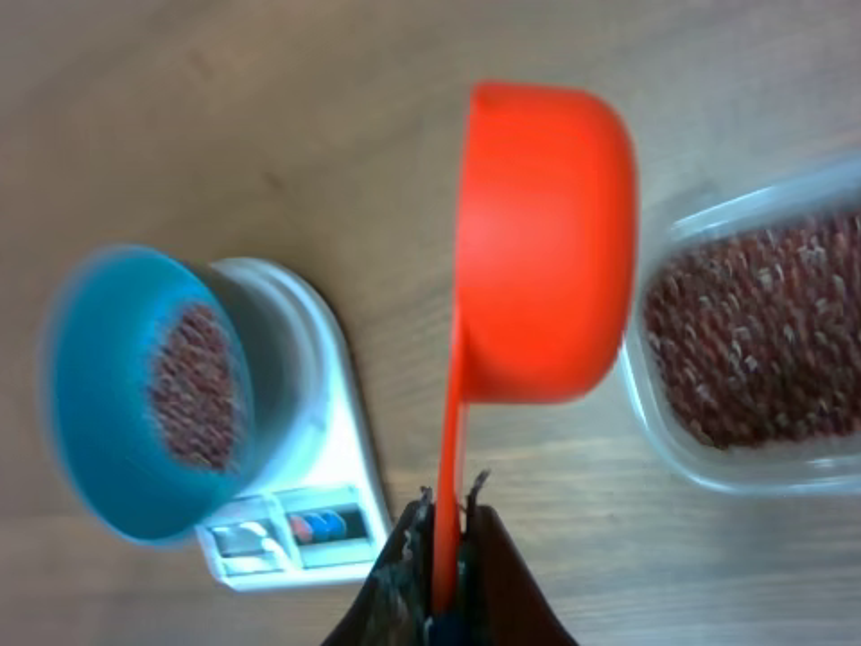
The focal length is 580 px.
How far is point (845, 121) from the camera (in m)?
0.274
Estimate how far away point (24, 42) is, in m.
0.531
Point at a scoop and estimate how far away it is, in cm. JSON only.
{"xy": [547, 200], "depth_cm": 8.9}
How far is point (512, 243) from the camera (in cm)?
8.9
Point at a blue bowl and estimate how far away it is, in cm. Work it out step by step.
Location: (153, 494)
Edges: (122, 248), (175, 539)
Size in pixels = sqrt((175 - 122)^2 + (539 - 248)^2) = 296 px
Actual size: about 16.9 cm
Depth = focal length * actual size / size in pixels = 580 * 16.9 / 296 = 33.1 cm
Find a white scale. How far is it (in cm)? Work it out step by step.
Location: (296, 535)
Edges: (288, 585), (307, 284)
Size in pixels = sqrt((307 - 288)^2 + (585 - 284)^2) = 302 px
Actual size: about 20.8 cm
Depth = focal length * actual size / size in pixels = 580 * 20.8 / 302 = 39.9 cm
